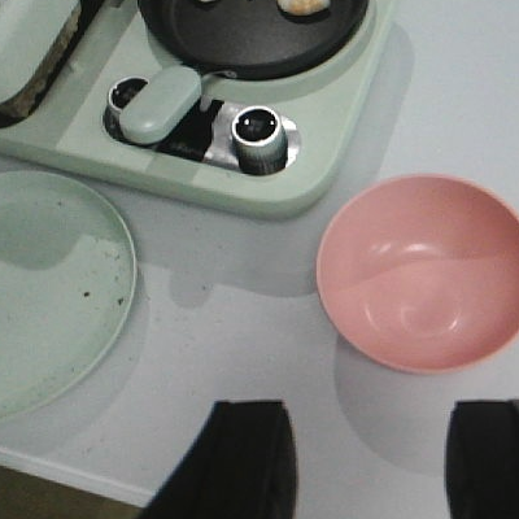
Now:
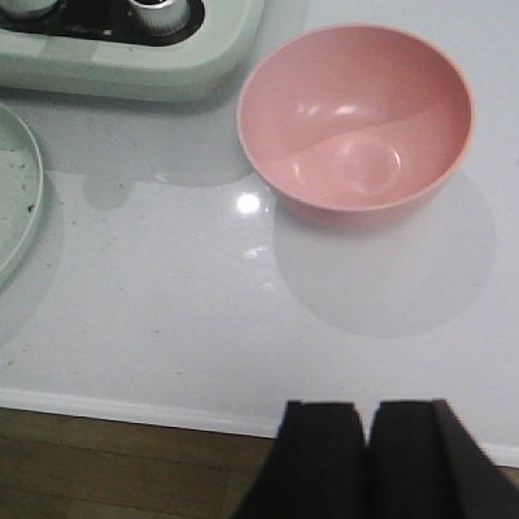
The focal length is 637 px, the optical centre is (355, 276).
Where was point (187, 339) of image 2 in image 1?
hidden
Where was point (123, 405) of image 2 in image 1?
hidden
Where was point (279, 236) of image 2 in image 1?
[340, 361]
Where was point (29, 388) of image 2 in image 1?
[103, 478]
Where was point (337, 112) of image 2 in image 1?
[408, 248]
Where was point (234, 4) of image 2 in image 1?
[326, 138]
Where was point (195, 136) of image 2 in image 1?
[273, 245]
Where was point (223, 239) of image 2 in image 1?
[288, 354]
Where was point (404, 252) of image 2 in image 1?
[453, 392]
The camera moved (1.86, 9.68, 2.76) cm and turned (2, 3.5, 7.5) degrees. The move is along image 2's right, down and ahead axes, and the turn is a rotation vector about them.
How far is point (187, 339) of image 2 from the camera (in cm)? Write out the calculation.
Match in image 1: hidden, so can't triangulate
Depth ≈ 36.2 cm
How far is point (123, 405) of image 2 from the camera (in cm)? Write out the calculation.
Match in image 1: hidden, so can't triangulate
Depth ≈ 34.6 cm
